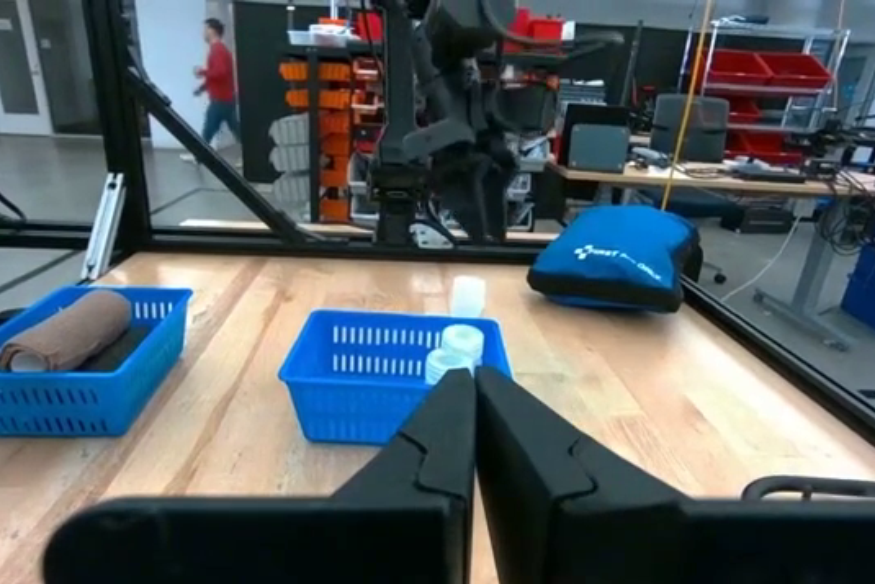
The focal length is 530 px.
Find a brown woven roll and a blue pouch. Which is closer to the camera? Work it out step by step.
Brown woven roll: at (72, 336), depth ~ 35.6 cm
Blue pouch: at (609, 267), depth ~ 57.4 cm
Compare the depths: 35.6 < 57.4
Answer: brown woven roll
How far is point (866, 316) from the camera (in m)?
2.610
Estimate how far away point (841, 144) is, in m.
2.741
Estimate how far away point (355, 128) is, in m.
2.644
